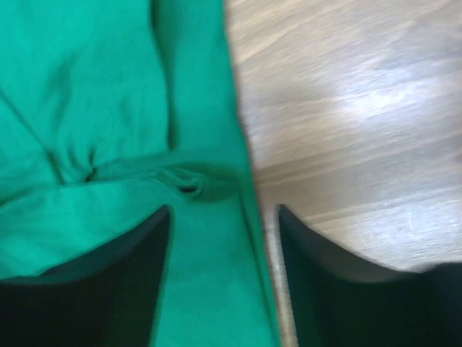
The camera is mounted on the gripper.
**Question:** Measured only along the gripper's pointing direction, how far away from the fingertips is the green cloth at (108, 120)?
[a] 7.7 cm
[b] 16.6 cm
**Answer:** [a] 7.7 cm

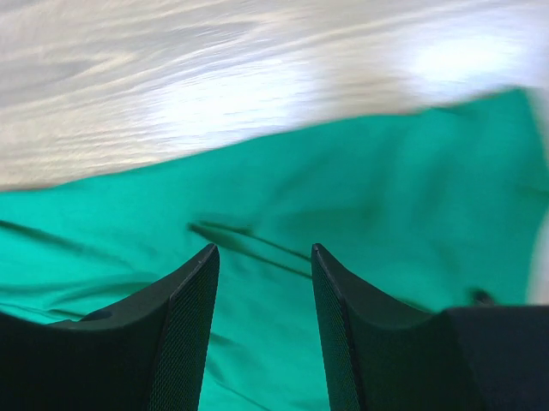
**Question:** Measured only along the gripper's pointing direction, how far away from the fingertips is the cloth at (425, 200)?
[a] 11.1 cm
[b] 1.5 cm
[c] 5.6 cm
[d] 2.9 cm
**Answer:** [d] 2.9 cm

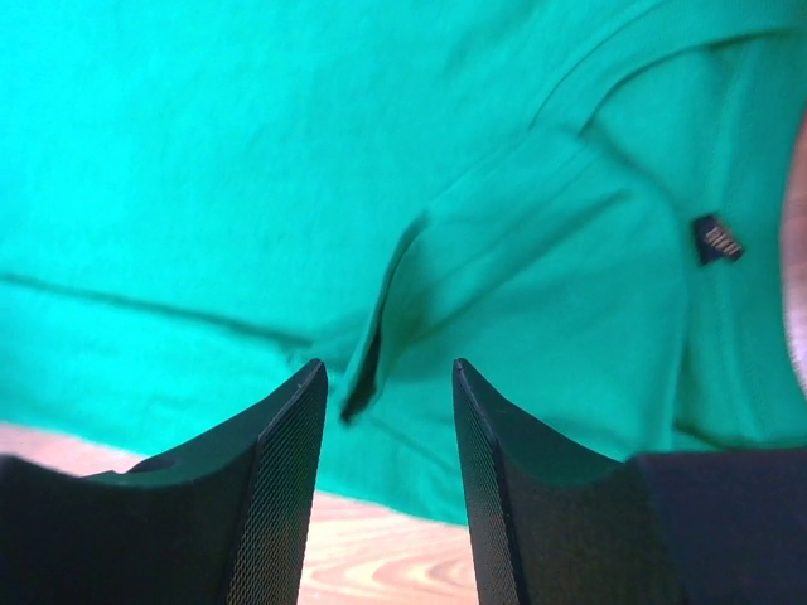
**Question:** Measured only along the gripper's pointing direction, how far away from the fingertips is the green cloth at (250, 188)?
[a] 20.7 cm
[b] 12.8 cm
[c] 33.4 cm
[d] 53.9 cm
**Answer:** [b] 12.8 cm

